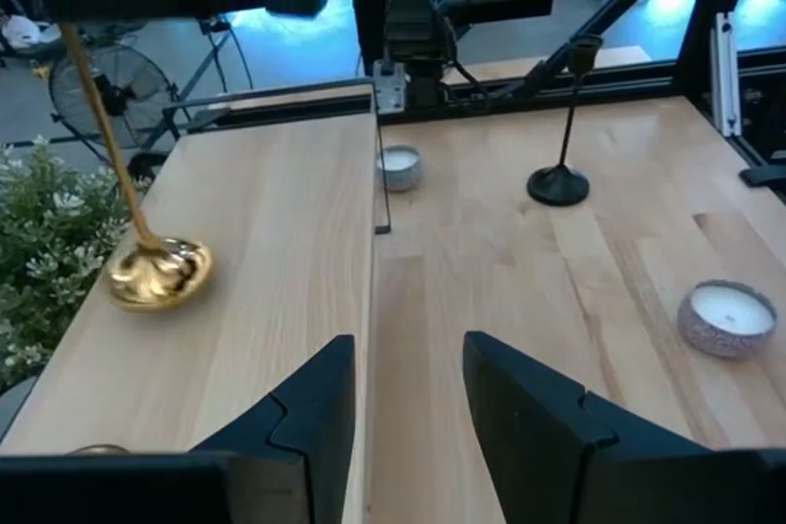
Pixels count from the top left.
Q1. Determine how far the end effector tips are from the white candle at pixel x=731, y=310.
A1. Around 0.389 meters

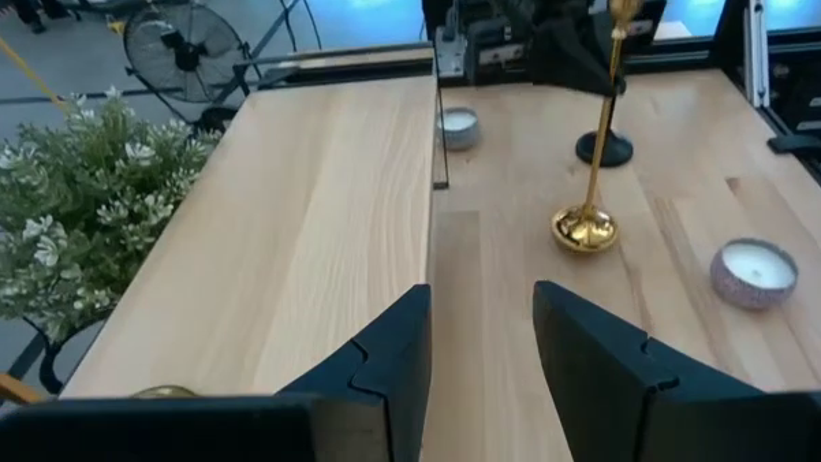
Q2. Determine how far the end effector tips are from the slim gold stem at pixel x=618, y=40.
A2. Around 0.278 meters

